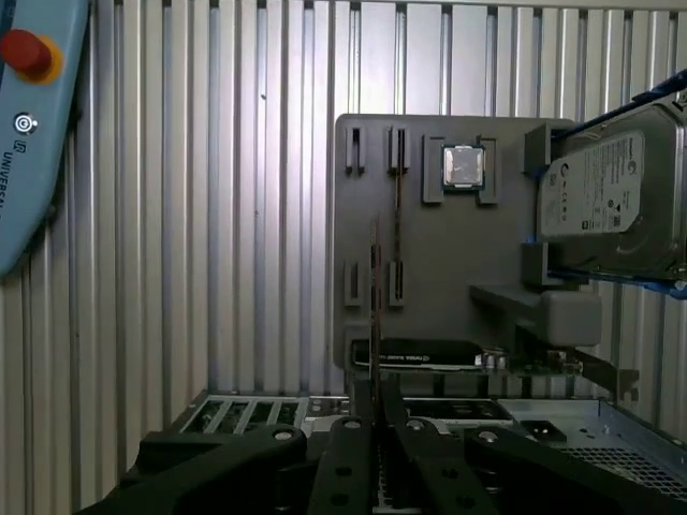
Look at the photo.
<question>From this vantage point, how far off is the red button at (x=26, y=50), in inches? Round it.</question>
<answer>Looks like 12 in.</answer>
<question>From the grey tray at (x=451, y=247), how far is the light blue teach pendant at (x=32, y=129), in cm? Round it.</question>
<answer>Somewhere around 34 cm.</answer>
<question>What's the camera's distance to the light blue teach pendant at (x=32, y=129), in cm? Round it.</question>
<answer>Somewhere near 32 cm.</answer>
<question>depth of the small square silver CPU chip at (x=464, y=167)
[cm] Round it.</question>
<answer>I'd estimate 34 cm.</answer>
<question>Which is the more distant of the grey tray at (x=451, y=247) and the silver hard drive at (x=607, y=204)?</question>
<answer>The grey tray is further.</answer>
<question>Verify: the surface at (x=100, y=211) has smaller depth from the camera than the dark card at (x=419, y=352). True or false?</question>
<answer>False</answer>
